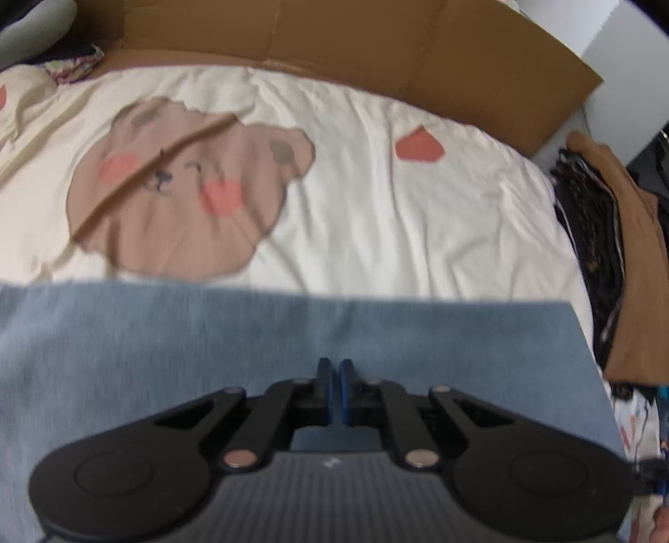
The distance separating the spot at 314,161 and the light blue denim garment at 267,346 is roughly 17.3cm.
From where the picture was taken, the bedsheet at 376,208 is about 24.1cm away.
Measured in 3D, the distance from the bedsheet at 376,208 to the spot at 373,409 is 18.4cm.
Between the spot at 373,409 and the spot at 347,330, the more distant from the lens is the spot at 347,330.
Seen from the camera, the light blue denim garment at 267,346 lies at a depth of 14.8cm.
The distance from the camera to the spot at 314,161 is 24.8cm.
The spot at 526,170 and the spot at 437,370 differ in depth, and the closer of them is the spot at 437,370.
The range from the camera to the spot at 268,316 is 15.0cm.
